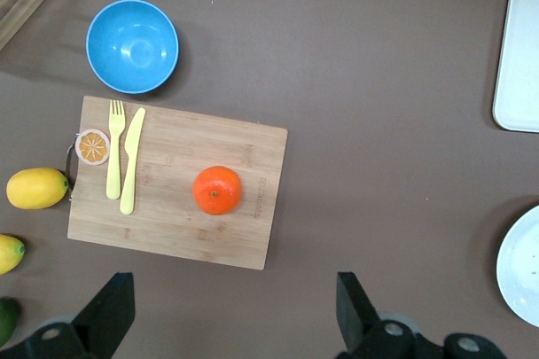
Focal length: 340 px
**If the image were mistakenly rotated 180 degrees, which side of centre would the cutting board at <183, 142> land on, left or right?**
Right.

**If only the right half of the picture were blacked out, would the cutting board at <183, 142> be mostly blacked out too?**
No.

